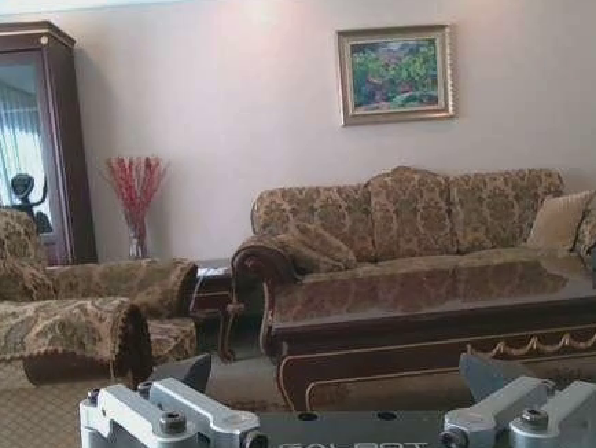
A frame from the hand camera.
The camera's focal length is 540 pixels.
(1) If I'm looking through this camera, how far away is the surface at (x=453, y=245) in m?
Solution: 3.48 meters
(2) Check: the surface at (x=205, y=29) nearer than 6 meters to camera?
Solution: Yes
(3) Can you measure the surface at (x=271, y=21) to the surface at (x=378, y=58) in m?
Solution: 0.77 meters
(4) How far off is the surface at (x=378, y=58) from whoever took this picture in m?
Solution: 3.74 meters
